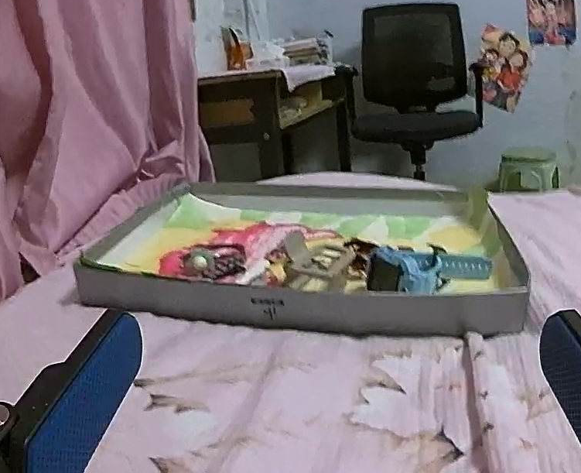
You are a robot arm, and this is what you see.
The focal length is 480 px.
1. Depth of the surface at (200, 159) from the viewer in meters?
1.219 metres.
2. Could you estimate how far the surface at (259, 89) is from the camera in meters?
1.162 metres.
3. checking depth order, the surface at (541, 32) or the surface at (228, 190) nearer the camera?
The surface at (228, 190).
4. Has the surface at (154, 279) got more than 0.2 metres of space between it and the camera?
Yep.
